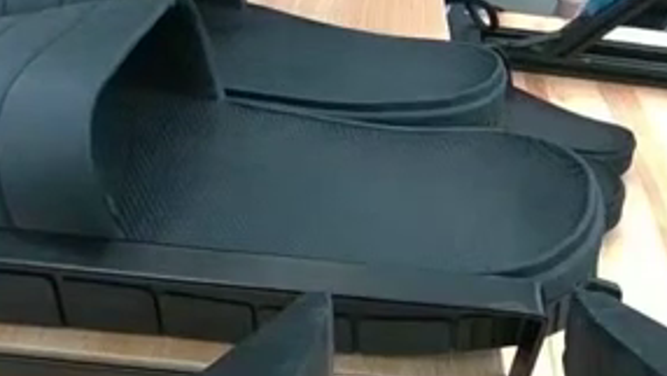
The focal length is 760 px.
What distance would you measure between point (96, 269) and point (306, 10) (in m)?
0.290

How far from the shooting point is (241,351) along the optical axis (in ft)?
0.278

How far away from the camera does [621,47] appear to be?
2.590 feet

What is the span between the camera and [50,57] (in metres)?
0.182

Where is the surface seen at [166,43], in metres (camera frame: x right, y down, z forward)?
(-0.049, -0.043, 0.229)

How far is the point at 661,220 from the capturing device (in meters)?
0.535

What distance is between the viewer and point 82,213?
0.166m

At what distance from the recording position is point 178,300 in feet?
0.525

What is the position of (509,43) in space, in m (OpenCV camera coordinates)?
(0.181, -0.148, 0.765)

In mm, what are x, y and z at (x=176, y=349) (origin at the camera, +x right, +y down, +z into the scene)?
(-34, 35, 166)

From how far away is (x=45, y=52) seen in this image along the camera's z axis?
0.606 feet

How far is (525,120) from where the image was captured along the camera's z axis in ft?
1.954

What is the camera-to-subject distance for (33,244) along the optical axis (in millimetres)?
166
